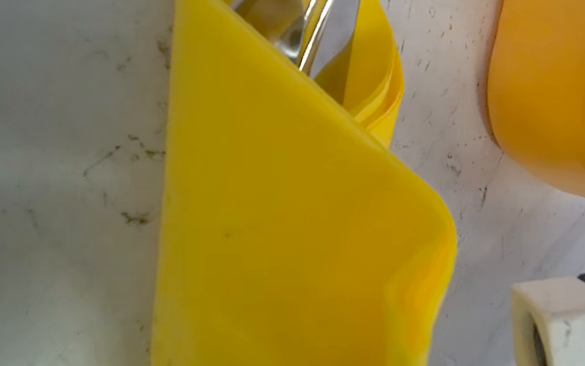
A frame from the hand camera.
Estimate the camera's range to the spot at pixel (145, 138). Measure in cm. Round it.
13 cm
Estimate the camera's range to the spot at pixel (128, 359). Measure in cm. Round it.
13 cm
Give me the depth of the spot at pixel (456, 347). Measure in cm. Round it.
23 cm
Where along the depth axis is the spot at pixel (140, 337), counting from the camera? Measure in cm. Round it.
13 cm
Tell me how far into the scene the spot at pixel (19, 59) sits, measured from the camera. Measure in cm. Round it.
11 cm
How far off is the spot at pixel (23, 292) from whoever took this picture? Measure in cm. Round it.
12 cm
